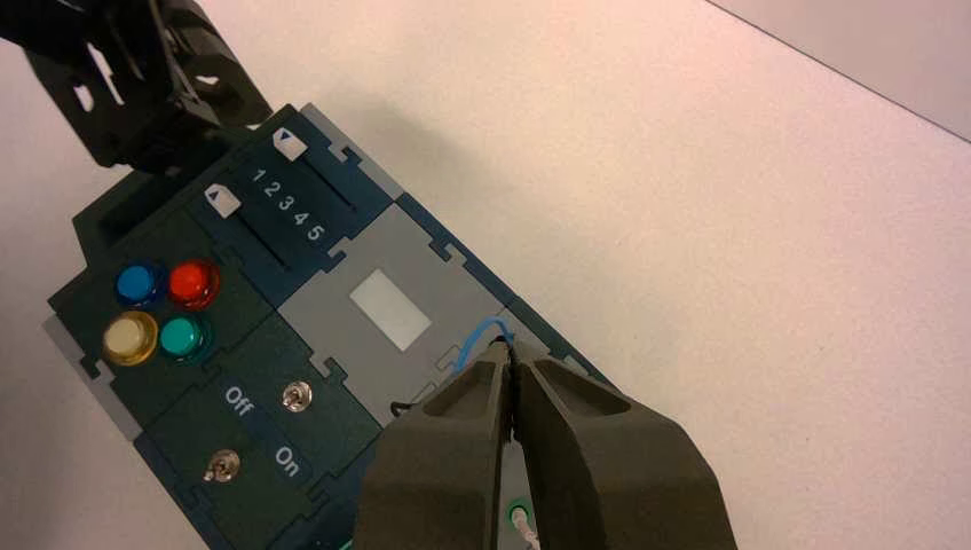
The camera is three hundred seventy-one millimetres above the table.
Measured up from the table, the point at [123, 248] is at eighty-seven millimetres.
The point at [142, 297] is ninety-five millimetres above the table.
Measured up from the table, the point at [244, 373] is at eighty-six millimetres.
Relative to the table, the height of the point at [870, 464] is zero millimetres.
